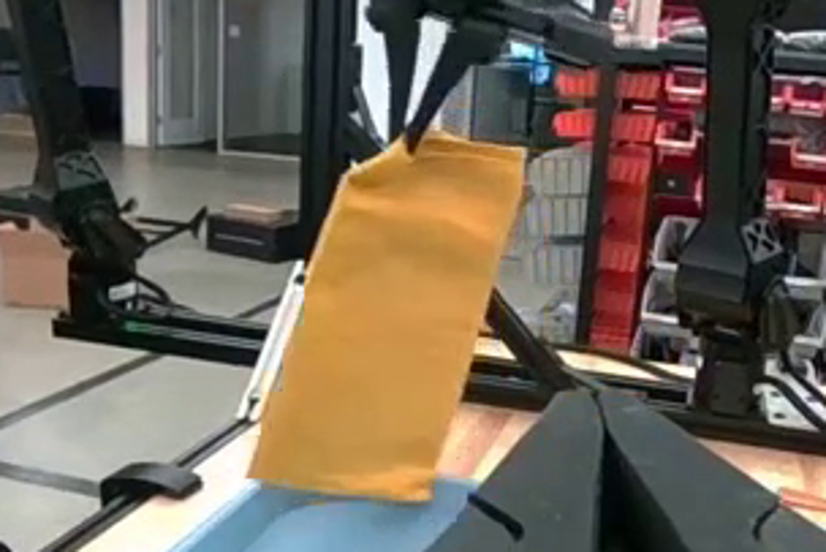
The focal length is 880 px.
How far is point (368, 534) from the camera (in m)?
0.531
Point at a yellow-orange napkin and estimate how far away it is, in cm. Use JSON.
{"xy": [425, 208], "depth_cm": 49.7}
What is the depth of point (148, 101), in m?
4.870
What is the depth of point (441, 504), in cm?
56.4
